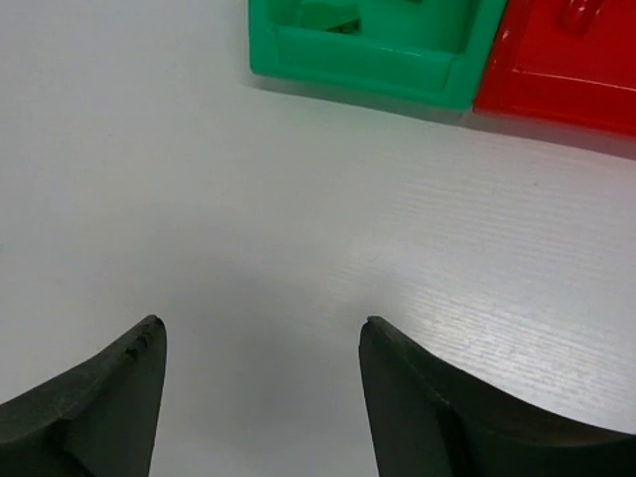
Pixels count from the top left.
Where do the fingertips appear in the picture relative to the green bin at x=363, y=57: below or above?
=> below
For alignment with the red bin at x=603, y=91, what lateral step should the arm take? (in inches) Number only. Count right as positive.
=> +6.2
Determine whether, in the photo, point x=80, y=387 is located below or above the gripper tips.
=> below
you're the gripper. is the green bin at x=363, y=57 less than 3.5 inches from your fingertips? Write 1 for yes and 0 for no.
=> 0
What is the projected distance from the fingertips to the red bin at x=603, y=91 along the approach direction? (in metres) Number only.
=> 0.131
